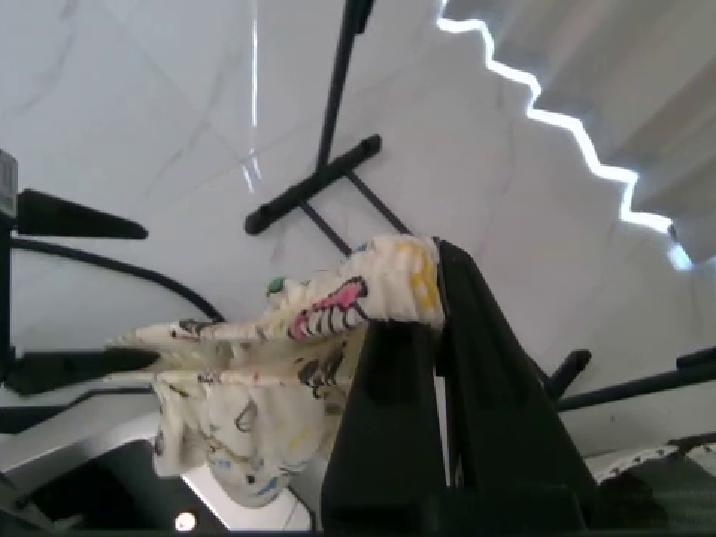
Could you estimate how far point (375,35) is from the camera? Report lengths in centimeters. Approximately 133.9 centimeters.
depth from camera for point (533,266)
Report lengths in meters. I'd say 1.182 meters.
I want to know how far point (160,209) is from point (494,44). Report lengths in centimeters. Roughly 98.9 centimeters.
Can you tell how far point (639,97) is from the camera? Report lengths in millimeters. Estimated at 1101 millimeters.
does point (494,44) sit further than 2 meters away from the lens no
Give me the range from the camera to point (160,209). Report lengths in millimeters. 1066 millimeters from the camera.
